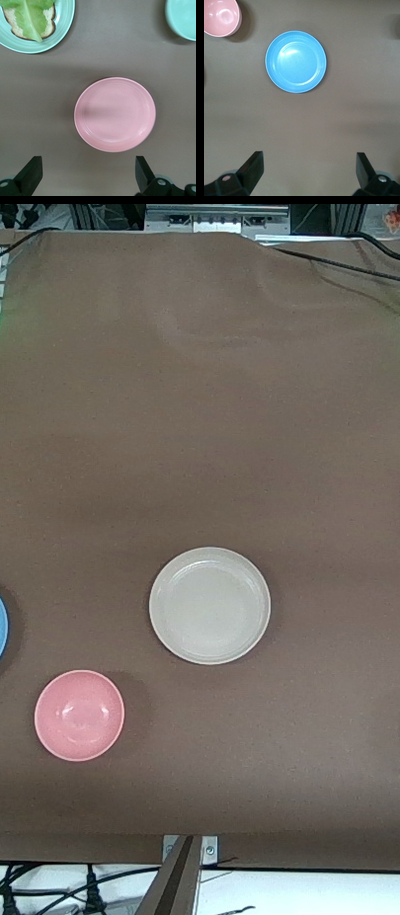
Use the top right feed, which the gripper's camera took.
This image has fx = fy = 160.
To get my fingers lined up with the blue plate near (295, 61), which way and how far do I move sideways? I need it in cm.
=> 7.2 cm to the left
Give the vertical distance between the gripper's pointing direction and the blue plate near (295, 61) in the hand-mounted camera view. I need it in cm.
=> 14.1 cm up
